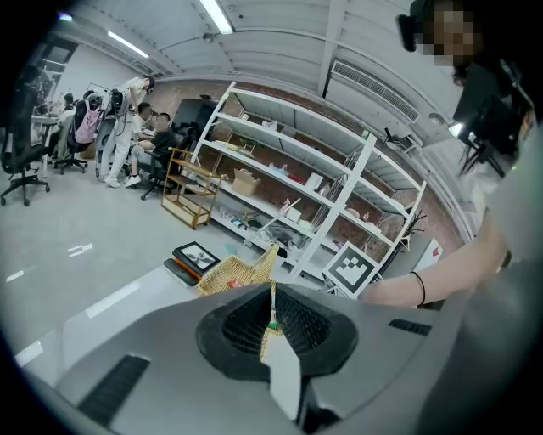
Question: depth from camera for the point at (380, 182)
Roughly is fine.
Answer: 6 feet

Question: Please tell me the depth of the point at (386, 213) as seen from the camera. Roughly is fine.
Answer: 6 feet

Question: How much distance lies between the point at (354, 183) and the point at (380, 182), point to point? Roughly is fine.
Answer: 3 feet

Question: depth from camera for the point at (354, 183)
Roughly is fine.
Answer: 4 feet

